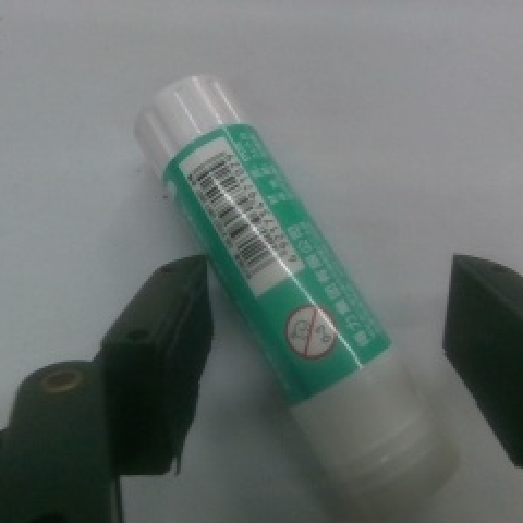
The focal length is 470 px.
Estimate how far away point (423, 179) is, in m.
0.126
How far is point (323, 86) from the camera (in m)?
0.131
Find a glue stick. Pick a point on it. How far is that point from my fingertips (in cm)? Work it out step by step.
Where the fingertips would meet: pixel (326, 288), depth ≈ 11.2 cm
Glue stick: pixel (365, 419), depth ≈ 8.6 cm
Ahead = object depth - fingertip depth = 8.6 - 11.2 = -2.6 cm
Right of the fingertips ≈ 0.5 cm
Down from the fingertips ≈ 2.2 cm
Distance = sqrt(ahead^2 + right^2 + down^2) = sqrt((-2.6)^2 + 0.5^2 + 2.2^2) = 3.4 cm
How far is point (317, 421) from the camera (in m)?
0.090
